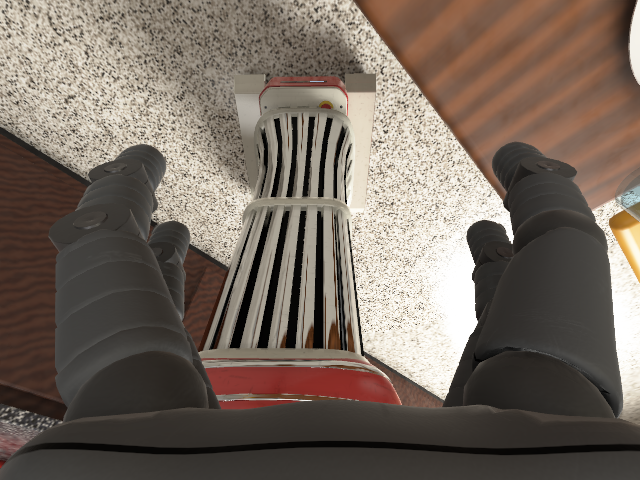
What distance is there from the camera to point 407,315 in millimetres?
1940

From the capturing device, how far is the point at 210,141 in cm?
125.9

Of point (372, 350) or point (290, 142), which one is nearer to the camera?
point (290, 142)

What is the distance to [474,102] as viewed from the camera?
411 mm

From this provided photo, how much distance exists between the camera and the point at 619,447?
0.03 m

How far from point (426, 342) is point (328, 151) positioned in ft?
5.70

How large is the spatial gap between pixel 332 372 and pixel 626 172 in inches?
21.39

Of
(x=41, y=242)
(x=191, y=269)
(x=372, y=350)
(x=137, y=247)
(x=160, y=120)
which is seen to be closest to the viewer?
(x=137, y=247)

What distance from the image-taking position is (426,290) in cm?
179.6

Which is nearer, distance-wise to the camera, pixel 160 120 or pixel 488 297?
pixel 488 297

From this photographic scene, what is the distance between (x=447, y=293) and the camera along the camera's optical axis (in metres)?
1.81

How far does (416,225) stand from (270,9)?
1071 mm

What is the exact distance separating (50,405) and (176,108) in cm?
105.1

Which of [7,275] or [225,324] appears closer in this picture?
[225,324]

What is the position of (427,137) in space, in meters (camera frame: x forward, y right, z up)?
(1.240, 0.440, 0.420)

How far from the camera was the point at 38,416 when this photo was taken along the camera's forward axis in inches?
31.09

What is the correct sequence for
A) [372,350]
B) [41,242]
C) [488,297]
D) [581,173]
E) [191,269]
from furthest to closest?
[372,350] > [191,269] > [41,242] > [581,173] > [488,297]

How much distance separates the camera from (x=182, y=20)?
100.9 centimetres

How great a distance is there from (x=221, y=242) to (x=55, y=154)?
78.1 centimetres

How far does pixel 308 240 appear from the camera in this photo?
1.910 ft

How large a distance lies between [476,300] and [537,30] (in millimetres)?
421

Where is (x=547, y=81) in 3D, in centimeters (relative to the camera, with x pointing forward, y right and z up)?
(39.5, 29.7, 20.7)

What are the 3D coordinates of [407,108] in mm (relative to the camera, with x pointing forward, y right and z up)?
(1172, 339, 509)
